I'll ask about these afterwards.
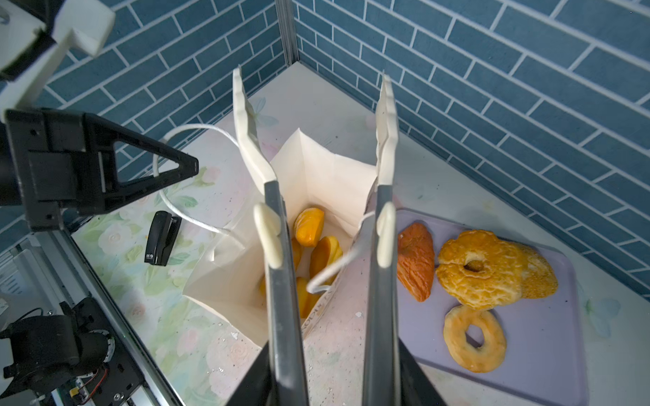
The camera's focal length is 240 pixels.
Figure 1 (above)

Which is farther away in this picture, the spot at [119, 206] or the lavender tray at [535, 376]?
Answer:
That's the lavender tray at [535, 376].
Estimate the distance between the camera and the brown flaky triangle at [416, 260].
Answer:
The brown flaky triangle at [416, 260] sits about 0.447 m away.
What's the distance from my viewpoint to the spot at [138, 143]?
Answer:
It's roughly 0.176 m from the lens.
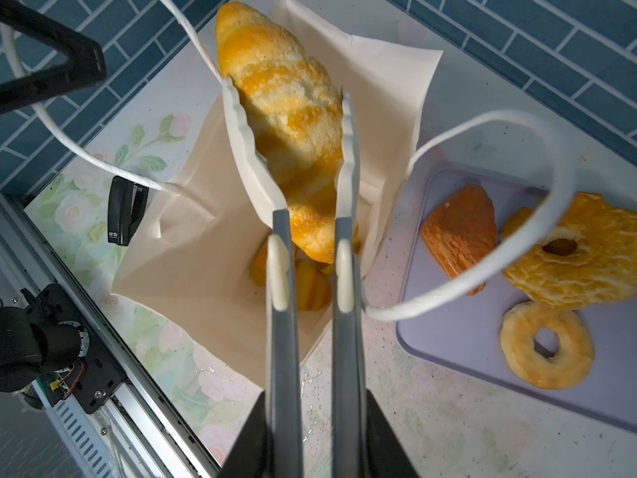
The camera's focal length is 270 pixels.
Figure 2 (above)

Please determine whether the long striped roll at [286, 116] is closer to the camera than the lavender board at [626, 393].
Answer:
yes
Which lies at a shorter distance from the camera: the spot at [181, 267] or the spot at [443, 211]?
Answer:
Pretty sure it's the spot at [181, 267].
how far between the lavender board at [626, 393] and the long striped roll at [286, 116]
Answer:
It comes to 0.528 m.
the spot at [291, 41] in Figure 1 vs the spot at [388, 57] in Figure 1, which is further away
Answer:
The spot at [291, 41] in Figure 1 is the farther one.
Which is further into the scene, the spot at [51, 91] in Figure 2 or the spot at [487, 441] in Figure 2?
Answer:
Probably the spot at [487, 441] in Figure 2.
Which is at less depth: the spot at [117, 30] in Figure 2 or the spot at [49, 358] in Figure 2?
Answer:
The spot at [49, 358] in Figure 2 is in front.
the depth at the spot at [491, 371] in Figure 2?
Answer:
About 0.365 m from the camera.
